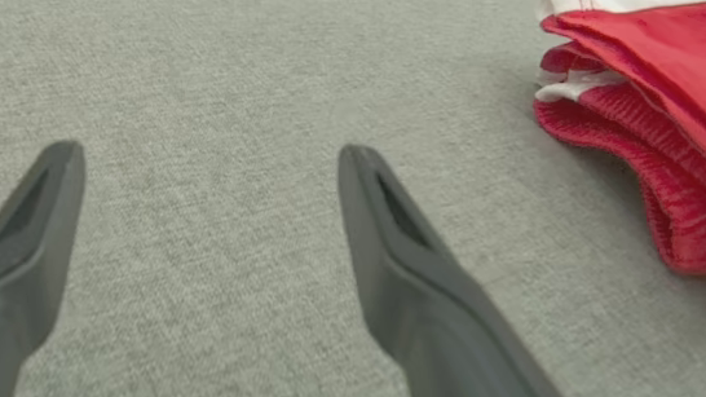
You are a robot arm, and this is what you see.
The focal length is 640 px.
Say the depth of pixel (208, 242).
0.161 metres.
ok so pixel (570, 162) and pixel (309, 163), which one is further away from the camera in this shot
Pixel (570, 162).
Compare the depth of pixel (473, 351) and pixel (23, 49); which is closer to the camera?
Pixel (473, 351).
